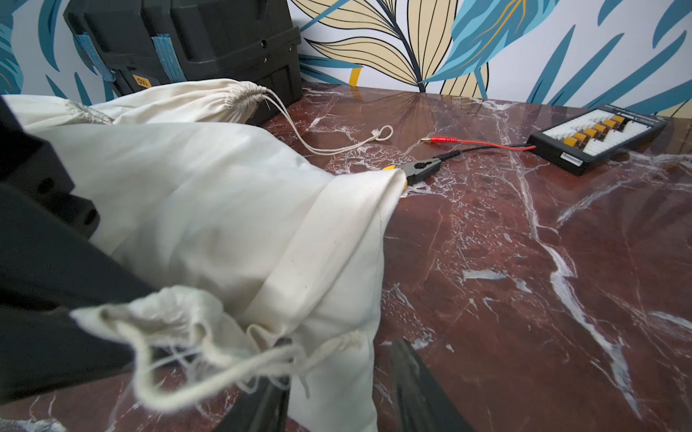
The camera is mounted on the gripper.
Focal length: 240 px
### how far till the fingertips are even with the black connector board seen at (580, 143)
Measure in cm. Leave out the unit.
22.5

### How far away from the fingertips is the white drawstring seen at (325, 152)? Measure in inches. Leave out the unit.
11.6

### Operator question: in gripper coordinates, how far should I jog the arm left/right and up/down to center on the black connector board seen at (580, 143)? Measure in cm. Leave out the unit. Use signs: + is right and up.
[27.7, 2.9]

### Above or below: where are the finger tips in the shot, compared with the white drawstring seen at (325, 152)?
below

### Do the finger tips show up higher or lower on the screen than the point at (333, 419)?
higher

